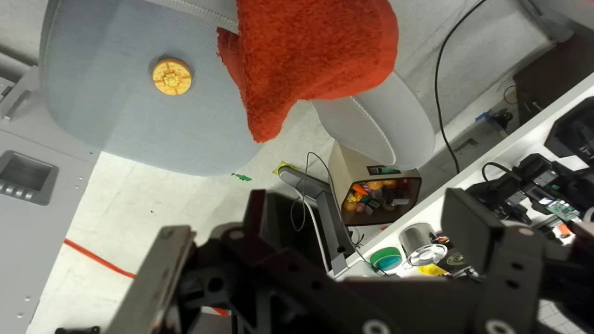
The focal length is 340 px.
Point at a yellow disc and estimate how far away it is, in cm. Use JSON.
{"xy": [171, 76], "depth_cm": 66.4}
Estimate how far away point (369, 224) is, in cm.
135.8
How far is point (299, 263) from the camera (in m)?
0.095
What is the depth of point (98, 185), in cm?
142.8
